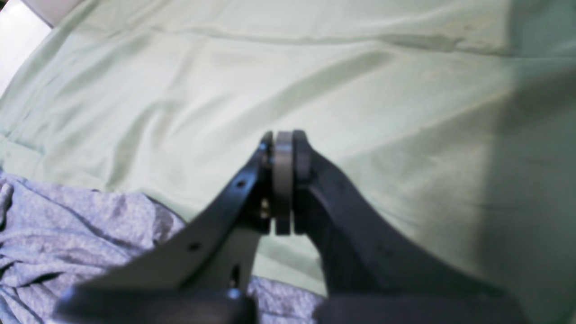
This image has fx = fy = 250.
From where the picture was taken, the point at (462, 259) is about 0.173 m away.
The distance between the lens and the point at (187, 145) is 0.282 m.
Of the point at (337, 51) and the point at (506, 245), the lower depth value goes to the point at (506, 245).
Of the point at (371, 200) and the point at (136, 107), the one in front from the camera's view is the point at (371, 200).
